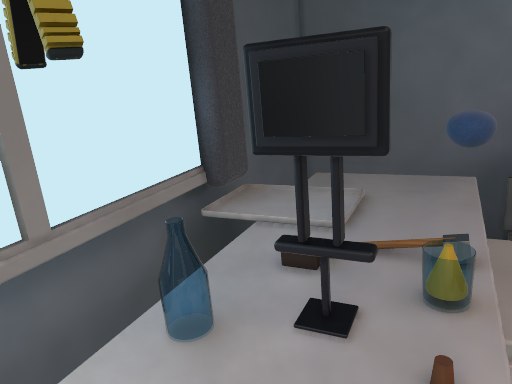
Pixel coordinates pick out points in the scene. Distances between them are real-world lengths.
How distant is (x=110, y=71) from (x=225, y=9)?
0.575 m

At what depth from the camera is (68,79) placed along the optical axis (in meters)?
1.031

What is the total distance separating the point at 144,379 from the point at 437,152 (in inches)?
96.39

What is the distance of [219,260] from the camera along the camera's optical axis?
112.6 centimetres

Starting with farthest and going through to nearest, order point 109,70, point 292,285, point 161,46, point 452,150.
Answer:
point 452,150, point 161,46, point 109,70, point 292,285

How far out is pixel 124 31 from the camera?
119.7cm

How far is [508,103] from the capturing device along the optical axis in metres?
2.366

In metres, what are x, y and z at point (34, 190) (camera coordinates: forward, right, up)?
(0.933, -0.524, 0.004)

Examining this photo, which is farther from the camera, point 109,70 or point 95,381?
point 109,70

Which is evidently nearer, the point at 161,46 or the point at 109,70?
the point at 109,70

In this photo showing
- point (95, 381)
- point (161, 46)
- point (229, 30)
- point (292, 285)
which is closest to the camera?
point (95, 381)

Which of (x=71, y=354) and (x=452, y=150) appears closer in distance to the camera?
(x=71, y=354)

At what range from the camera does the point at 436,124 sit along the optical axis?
2568mm

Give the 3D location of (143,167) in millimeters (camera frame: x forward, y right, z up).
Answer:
(1300, -371, 81)

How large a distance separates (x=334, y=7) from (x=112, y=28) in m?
1.907

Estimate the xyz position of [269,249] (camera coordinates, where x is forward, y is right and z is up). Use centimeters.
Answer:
(116.9, 4.0, -17.0)

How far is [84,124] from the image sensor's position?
1.083 metres

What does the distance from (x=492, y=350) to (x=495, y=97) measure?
2160 millimetres

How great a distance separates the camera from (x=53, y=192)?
1.008m

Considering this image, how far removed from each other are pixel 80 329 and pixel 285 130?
95.1cm

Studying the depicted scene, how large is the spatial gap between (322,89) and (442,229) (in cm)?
77.9

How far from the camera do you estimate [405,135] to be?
2670 millimetres

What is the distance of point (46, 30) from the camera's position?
327 millimetres
